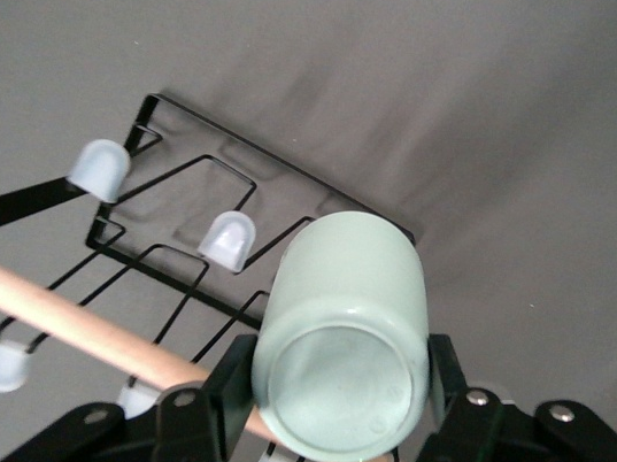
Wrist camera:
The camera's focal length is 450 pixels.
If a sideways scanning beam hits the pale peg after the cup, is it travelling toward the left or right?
left

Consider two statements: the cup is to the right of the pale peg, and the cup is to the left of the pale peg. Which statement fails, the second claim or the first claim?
the second claim

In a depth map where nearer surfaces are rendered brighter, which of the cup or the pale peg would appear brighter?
the cup

